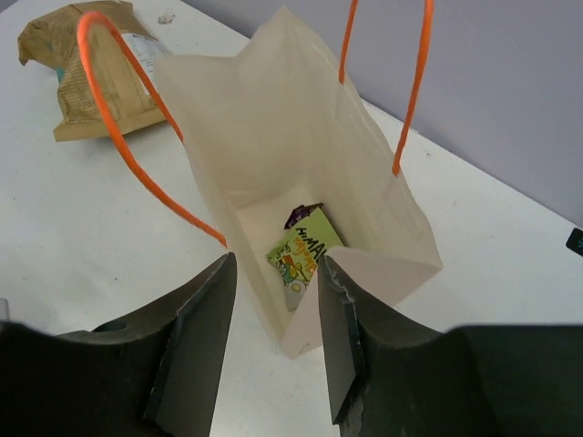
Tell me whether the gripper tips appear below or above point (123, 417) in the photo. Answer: Above
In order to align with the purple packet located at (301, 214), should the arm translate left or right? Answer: Right
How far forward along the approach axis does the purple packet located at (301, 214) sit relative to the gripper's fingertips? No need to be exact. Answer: 0.20 metres
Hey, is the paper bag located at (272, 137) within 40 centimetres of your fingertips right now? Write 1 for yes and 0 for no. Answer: 1
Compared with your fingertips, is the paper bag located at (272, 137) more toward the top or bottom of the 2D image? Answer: Top
